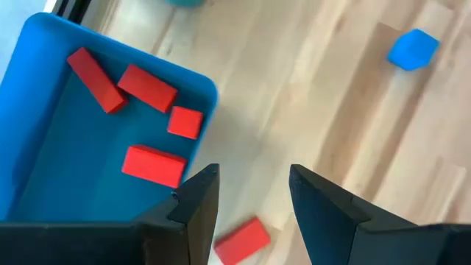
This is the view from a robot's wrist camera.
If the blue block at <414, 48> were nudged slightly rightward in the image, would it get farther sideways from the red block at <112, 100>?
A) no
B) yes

B

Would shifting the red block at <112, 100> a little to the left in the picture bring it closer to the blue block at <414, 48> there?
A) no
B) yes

A

